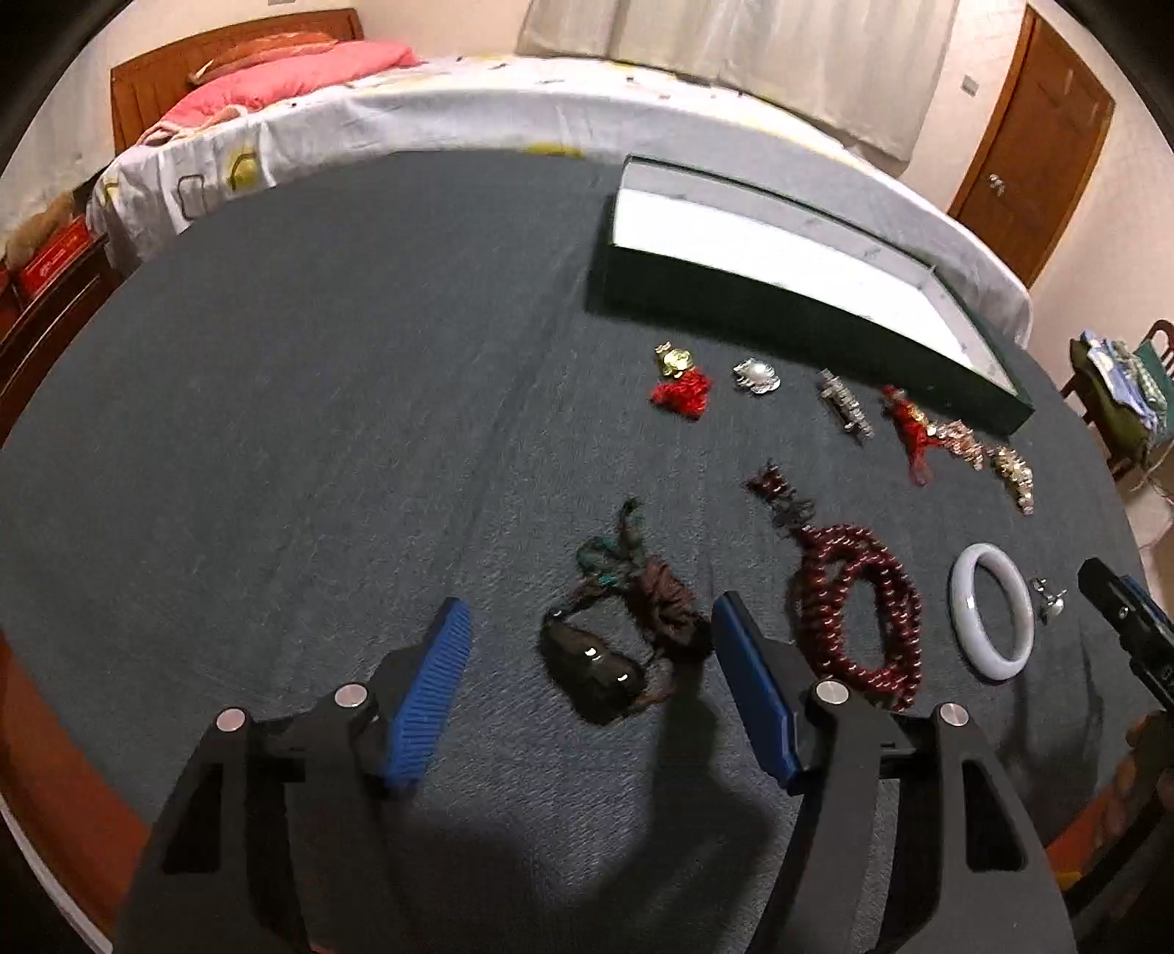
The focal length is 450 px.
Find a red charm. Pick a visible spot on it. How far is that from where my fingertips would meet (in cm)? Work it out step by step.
Where the fingertips would meet: pixel (592, 608), depth ~ 13.1 cm
Red charm: pixel (687, 395), depth ~ 17.5 cm
Ahead = object depth - fingertip depth = 17.5 - 13.1 = 4.4 cm
Right of the fingertips ~ 3.8 cm
Down from the fingertips ~ -7.3 cm
Straight-line distance = sqrt(ahead**2 + right**2 + down**2) = sqrt(4.4**2 + 3.8**2 + (-7.3)**2) = 9.3 cm
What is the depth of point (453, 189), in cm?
30.7
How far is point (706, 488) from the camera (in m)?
0.16
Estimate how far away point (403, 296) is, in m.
0.20
